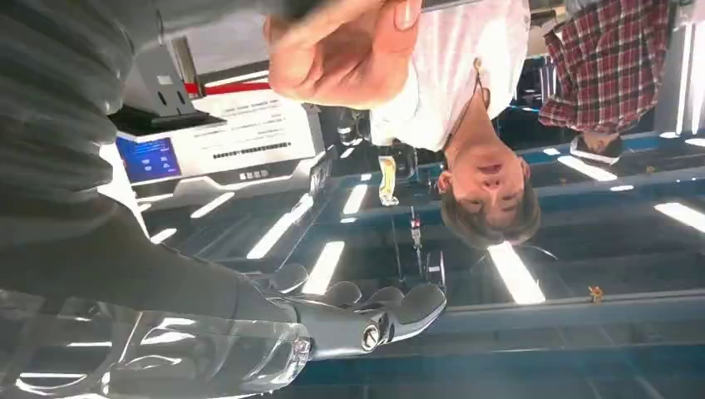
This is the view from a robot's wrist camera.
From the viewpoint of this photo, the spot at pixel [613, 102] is 1.77 meters away.
